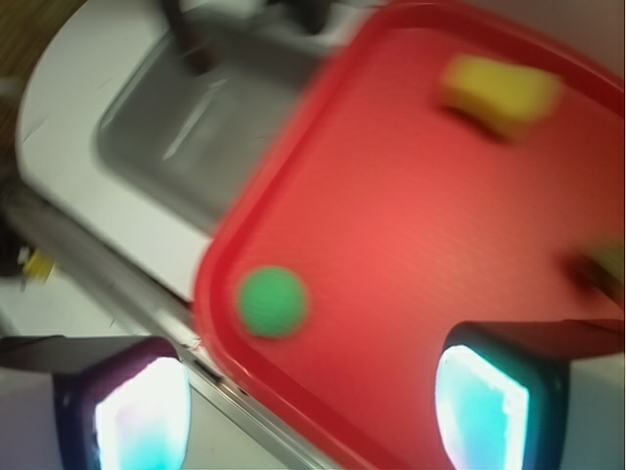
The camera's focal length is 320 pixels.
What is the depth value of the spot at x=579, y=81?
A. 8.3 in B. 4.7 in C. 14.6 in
A
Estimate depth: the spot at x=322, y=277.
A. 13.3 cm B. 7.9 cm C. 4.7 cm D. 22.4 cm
D
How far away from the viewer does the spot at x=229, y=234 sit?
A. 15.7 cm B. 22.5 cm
B
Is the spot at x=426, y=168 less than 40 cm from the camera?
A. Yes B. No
A
